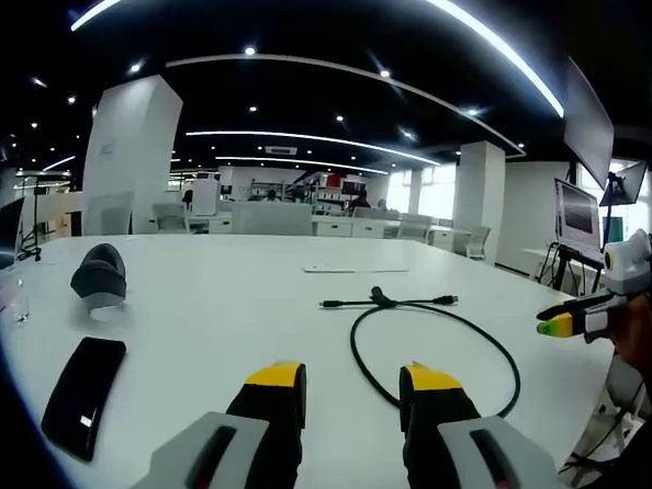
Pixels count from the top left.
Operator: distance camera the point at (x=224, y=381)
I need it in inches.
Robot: 7.2
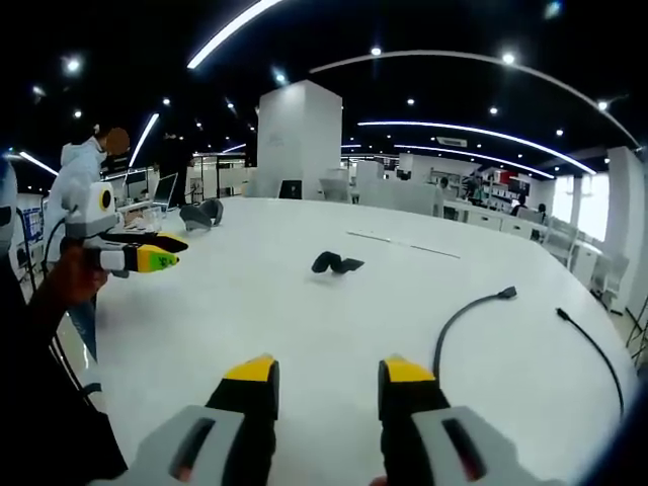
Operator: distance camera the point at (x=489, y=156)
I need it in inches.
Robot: 168.5
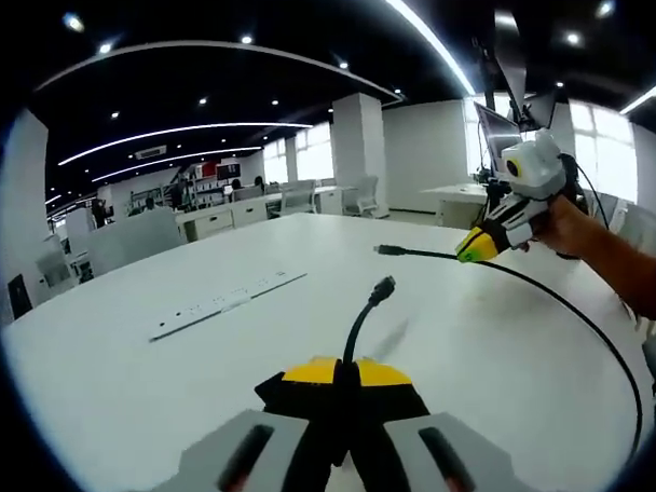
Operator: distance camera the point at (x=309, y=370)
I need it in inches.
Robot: 3.5
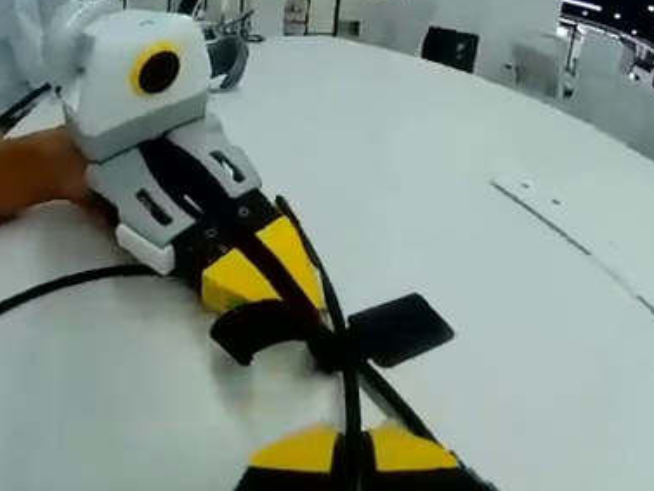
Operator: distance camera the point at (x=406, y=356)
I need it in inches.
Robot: 6.3
